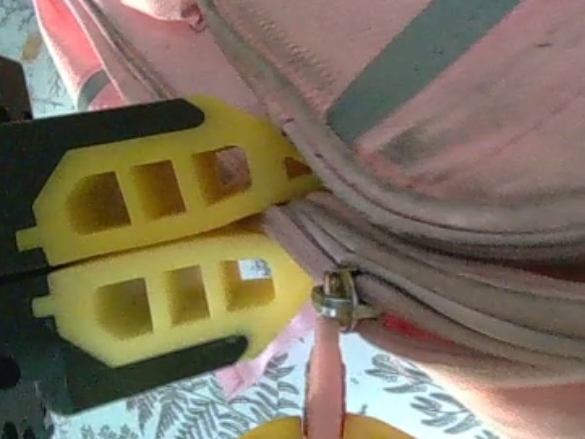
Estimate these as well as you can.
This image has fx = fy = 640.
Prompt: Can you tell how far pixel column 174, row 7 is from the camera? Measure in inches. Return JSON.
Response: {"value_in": 6.7}

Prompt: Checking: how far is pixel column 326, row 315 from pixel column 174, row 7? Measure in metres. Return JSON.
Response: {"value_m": 0.105}

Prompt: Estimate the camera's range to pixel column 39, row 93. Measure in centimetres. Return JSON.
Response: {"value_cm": 40.1}

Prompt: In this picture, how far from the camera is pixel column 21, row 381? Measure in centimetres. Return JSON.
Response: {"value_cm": 11.5}

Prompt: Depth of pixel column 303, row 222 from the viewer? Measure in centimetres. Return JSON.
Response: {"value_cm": 12.1}

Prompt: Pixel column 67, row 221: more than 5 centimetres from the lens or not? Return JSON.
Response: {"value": true}

